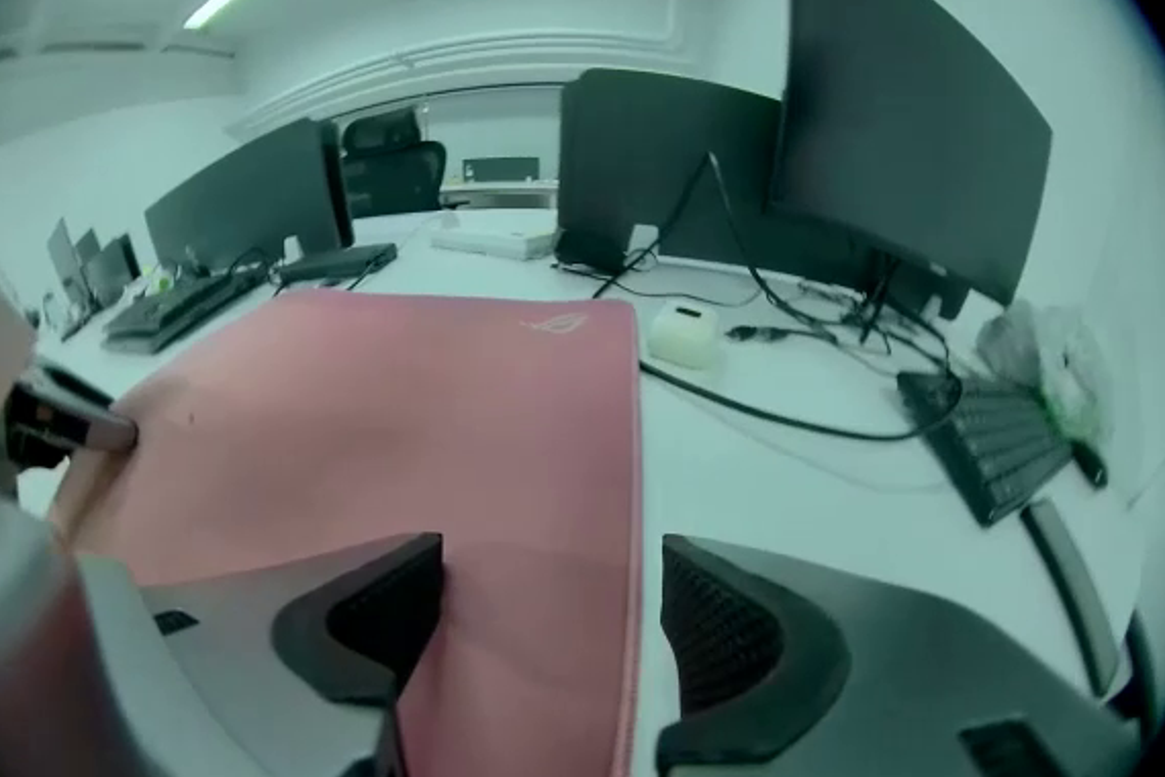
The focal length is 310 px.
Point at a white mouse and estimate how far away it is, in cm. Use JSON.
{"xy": [685, 340], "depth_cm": 20.7}
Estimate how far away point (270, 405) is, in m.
0.177
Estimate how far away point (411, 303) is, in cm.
29.2
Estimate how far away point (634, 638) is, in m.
0.085
